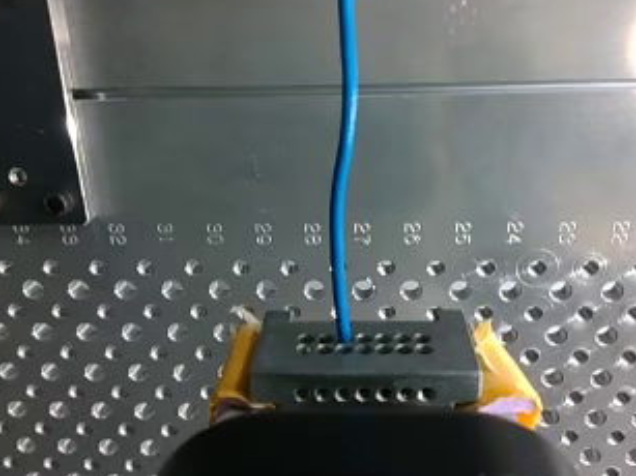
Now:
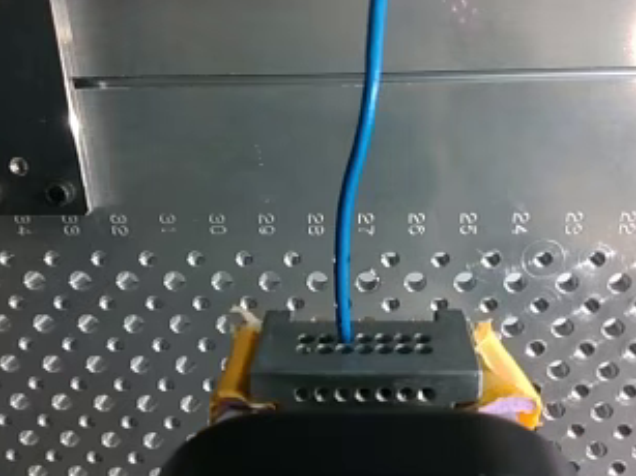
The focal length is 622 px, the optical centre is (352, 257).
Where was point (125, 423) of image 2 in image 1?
[122, 430]
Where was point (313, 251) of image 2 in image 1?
[310, 260]
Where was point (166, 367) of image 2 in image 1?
[164, 375]
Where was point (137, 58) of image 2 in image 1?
[135, 70]
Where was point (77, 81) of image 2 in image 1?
[76, 93]
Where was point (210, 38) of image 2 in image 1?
[207, 50]
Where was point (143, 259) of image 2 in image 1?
[141, 268]
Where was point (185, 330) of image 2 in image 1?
[182, 338]
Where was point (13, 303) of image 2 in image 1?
[11, 311]
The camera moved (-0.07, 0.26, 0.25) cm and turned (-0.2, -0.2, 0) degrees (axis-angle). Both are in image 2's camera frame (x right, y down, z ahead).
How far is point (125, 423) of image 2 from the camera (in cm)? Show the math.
Same point in image 1: (122, 430)
Lens distortion: small
With the camera's turn undone = (122, 430) rotated by (0.2, 0.2, 0) degrees = (125, 427)
Parallax in y = 427 − 423 = 4 px, too small to triangulate
Depth ≈ 29.0 cm
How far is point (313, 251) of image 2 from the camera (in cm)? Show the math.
Same point in image 1: (310, 260)
Lens distortion: small
With the camera's turn undone = (310, 260) rotated by (0.2, 0.2, 0) degrees = (312, 258)
Parallax in y = 258 − 251 = 7 px, too small to triangulate
Depth ≈ 25.1 cm
